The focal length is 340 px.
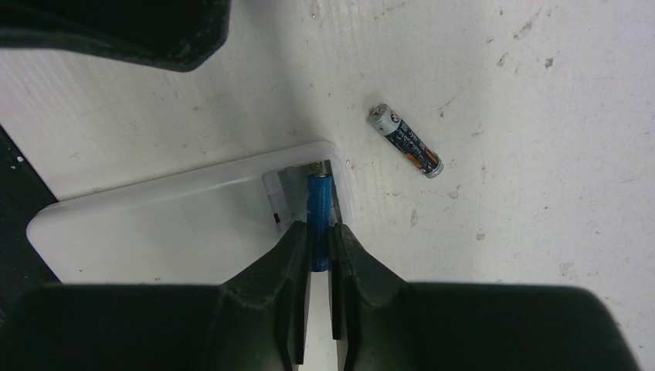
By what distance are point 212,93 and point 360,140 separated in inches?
2.54

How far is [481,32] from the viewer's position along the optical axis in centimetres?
13.3

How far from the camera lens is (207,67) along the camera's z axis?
4.98 inches

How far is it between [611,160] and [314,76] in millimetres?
163

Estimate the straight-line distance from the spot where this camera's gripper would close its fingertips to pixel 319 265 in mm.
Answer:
17

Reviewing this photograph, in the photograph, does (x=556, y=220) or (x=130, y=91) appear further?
(x=556, y=220)

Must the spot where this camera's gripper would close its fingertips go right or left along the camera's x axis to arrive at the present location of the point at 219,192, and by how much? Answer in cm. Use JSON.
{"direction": "left", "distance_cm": 4.0}

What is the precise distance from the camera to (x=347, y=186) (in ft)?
0.53

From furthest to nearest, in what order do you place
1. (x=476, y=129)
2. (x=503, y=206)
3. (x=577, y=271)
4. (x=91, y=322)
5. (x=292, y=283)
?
(x=577, y=271) → (x=503, y=206) → (x=476, y=129) → (x=292, y=283) → (x=91, y=322)

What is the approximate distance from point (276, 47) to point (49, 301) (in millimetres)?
114

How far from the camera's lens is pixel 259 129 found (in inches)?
5.56

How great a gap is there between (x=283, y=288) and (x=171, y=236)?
0.09 meters

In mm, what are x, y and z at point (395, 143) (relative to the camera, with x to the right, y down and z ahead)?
(30, -18, 145)

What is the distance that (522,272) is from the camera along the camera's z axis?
0.21 m

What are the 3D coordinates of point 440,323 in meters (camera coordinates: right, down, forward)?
(0.011, 0.013, 0.031)

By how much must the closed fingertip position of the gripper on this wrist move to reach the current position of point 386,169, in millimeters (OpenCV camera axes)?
(32, -25, 10)

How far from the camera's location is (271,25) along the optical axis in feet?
0.40

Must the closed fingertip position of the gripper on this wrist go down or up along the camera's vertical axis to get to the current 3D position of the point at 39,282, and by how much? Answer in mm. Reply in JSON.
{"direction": "down", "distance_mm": 30}

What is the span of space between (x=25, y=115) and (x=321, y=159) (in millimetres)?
115

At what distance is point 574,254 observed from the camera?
0.21m

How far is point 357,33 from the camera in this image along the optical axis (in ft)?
0.42

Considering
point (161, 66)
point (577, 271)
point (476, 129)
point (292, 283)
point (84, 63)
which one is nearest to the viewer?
point (161, 66)

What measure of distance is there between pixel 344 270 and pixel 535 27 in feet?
0.42

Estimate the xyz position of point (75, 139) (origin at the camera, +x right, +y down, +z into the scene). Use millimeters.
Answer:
(-100, -18, 133)

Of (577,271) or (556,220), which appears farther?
(577,271)

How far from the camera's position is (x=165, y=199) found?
0.443ft
